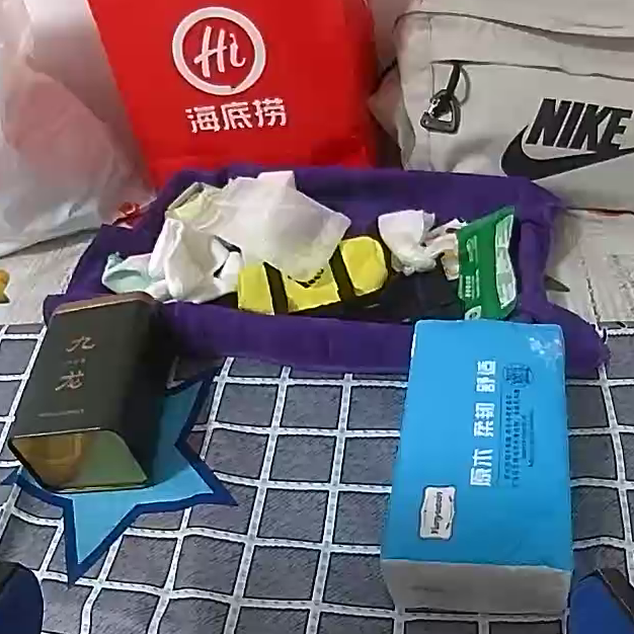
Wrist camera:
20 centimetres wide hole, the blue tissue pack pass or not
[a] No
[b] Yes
[b]

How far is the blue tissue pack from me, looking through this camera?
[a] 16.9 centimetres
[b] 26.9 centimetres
[b]

